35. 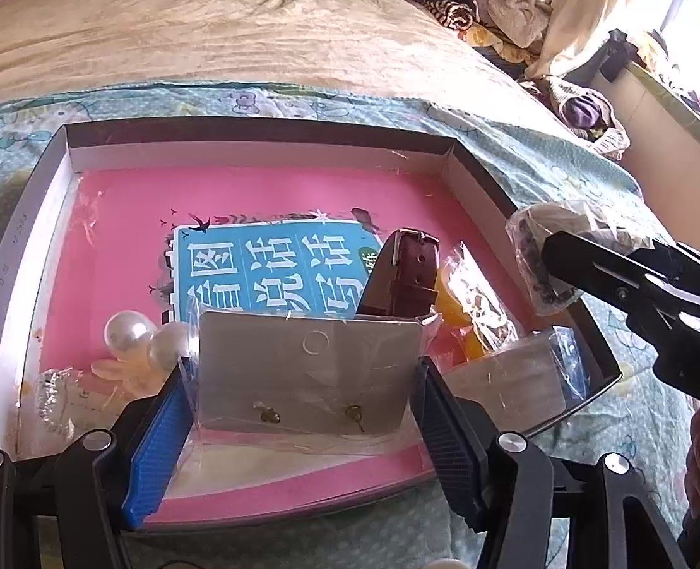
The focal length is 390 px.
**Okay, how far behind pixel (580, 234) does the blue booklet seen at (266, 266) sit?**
roughly 6.1 cm

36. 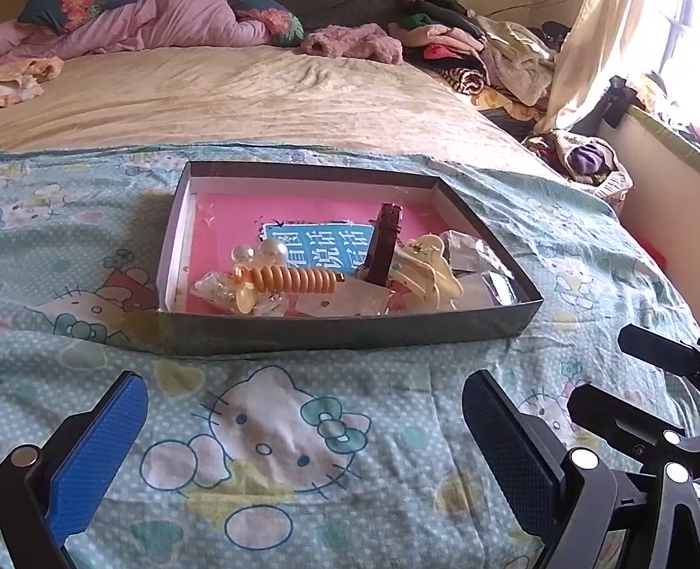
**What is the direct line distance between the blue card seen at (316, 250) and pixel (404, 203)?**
roughly 16.6 cm

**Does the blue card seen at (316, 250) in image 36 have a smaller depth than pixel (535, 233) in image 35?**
nope

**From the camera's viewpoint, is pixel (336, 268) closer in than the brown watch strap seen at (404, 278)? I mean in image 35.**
nope

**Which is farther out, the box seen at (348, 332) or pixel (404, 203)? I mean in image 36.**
pixel (404, 203)

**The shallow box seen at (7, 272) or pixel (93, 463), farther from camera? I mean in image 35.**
the shallow box seen at (7, 272)

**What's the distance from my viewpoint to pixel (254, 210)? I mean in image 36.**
roughly 38.5 cm

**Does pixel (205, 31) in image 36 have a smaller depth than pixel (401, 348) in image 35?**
nope

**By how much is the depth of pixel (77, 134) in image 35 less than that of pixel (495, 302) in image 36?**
11.1 cm

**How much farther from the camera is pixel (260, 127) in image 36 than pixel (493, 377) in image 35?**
42.3 cm

